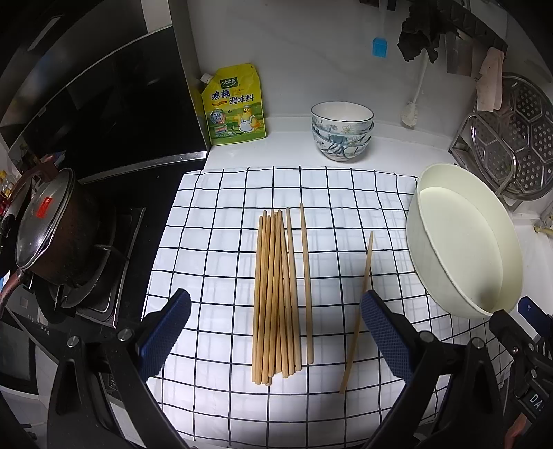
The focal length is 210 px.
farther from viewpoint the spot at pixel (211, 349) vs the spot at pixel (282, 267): The spot at pixel (282, 267)
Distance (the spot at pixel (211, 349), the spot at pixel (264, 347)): 7.1 cm
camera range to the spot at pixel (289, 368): 21.8 cm
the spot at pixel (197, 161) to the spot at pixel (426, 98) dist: 57.4 cm
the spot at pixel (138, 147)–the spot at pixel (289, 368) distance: 52.9 cm
